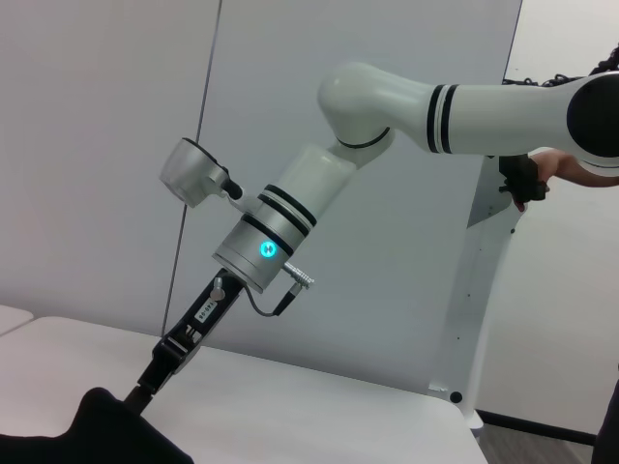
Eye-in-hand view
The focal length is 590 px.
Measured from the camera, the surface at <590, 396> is 265.6 centimetres away.
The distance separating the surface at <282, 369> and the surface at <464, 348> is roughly 117.9 centimetres.
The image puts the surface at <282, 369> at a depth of 80.1 centimetres.
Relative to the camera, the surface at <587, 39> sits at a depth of 229.8 centimetres.
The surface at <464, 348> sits 184.0 centimetres from the camera.
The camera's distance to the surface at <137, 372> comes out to 69.7 centimetres.
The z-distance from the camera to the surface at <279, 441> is 59.7 centimetres.
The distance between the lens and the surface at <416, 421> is 71.8 centimetres.
